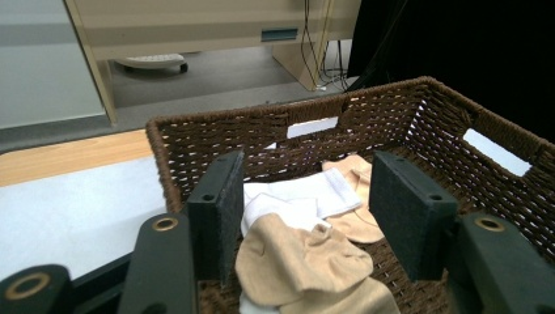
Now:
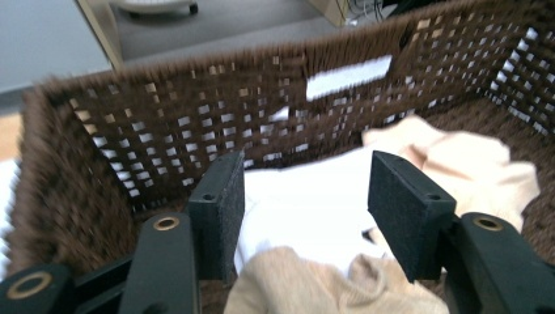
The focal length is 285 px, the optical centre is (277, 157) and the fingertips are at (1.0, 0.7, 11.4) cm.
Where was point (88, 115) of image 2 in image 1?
[168, 139]
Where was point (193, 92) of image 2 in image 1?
[224, 130]
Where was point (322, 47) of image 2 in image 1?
[297, 108]
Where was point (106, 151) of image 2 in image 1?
[170, 160]
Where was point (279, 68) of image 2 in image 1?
[272, 119]
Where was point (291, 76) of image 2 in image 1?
[279, 124]
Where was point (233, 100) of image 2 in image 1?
[245, 136]
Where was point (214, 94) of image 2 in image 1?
[235, 132]
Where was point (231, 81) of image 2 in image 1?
[245, 125]
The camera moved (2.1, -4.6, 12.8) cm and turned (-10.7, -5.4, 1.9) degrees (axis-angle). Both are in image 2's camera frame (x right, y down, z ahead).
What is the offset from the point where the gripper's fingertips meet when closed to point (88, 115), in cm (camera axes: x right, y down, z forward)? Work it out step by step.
In image 1: (168, 139)
Lens distortion: small
Without the rotation = (168, 139) rotated by (10.7, 5.4, -1.9) degrees = (194, 89)
Shift in x = 194 - 88 = 106 px
Pixels from centre = 194 - 277 = -83 px
Depth = (focal length · move right - pixels from centre · move ahead) / shift = (285 · 2.1 - (-83) · 12.8) / 106 = (598.5 - (-1062.4)) / 106 = 1660.9 / 106 = 15.7 cm
Right of the camera = (x - centre x) · depth / focal length = (88 - 277) · 15.7 / 285 = -10.4 cm
Down from the camera = (y - centre y) · depth / focal length = (115 - 157) · 15.7 / 285 = -2.3 cm
Offset = (right, down, depth) - fingertips = (-10.4, -2.3, 15.7) - (1.0, 0.7, 11.4) = (-11.4, -3.0, 4.3) cm
Between the fingers? no
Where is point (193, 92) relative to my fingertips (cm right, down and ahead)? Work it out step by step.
In image 1: (224, 130)
Lens distortion: small
Without the rotation = (224, 130) rotated by (10.7, 5.4, -1.9) degrees = (248, 77)
Shift in x = 248 - 193 = 55 px
Pixels from centre = 248 - 277 = -29 px
Depth = (focal length · move right - pixels from centre · move ahead) / shift = (285 · 2.1 - (-29) · 12.8) / 55 = (598.5 - (-371.2)) / 55 = 969.7 / 55 = 17.6 cm
Right of the camera = (x - centre x) · depth / focal length = (193 - 277) · 17.6 / 285 = -5.2 cm
Down from the camera = (y - centre y) · depth / focal length = (92 - 157) · 17.6 / 285 = -4.0 cm
Offset = (right, down, depth) - fingertips = (-5.2, -4.0, 17.6) - (1.0, 0.7, 11.4) = (-6.2, -4.7, 6.2) cm
Between the fingers? no
